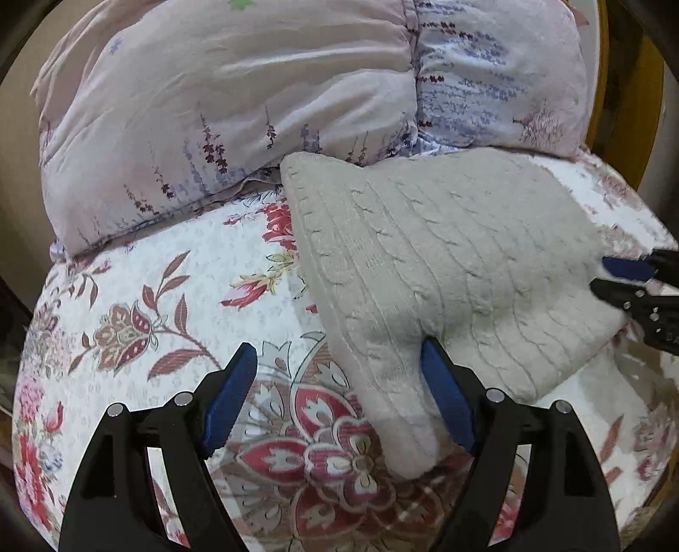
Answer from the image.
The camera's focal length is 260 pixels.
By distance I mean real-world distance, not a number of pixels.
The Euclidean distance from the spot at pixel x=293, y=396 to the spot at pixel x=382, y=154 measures 25.4 cm.
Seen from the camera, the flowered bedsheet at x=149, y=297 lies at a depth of 18.0 cm.
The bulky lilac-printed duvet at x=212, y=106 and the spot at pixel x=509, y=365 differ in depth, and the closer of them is the spot at pixel x=509, y=365.
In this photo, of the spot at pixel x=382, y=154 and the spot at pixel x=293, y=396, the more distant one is the spot at pixel x=382, y=154.
